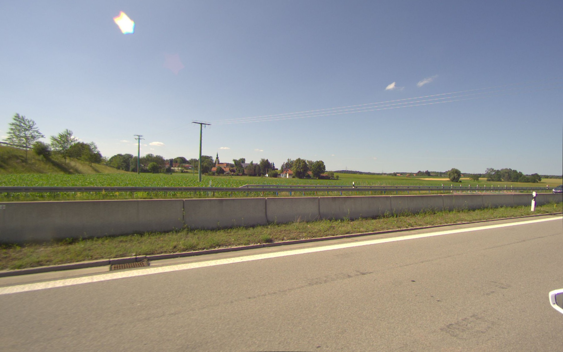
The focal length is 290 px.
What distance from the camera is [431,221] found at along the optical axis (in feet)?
34.0

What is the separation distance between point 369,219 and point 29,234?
8842 mm

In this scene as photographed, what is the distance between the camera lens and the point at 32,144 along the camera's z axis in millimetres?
61555

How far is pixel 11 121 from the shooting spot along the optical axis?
59.8 metres

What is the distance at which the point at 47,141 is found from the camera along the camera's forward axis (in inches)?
2973

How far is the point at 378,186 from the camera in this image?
29873 mm

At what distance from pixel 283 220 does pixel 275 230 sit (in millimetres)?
942

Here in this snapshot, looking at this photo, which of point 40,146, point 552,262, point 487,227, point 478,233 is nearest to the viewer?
point 552,262

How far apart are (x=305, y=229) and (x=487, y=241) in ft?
14.9

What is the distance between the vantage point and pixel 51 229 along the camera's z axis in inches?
232

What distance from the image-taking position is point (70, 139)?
77116 mm

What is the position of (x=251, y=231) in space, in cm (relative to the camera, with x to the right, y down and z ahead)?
(-82, 130, 738)

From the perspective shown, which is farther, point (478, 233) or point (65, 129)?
point (65, 129)

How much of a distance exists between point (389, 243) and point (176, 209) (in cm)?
527

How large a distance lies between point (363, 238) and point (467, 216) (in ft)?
23.3

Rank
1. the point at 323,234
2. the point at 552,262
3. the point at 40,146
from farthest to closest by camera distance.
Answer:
the point at 40,146, the point at 323,234, the point at 552,262

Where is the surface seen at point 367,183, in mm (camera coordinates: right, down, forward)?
(8596, 532, 29523)

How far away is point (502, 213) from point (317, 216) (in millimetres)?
10002

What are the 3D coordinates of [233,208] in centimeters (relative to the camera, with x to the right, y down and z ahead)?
(-139, 81, 795)

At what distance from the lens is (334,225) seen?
858cm

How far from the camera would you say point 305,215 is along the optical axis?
904 cm

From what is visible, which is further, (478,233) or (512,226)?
(512,226)

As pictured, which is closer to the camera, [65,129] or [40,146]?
[40,146]
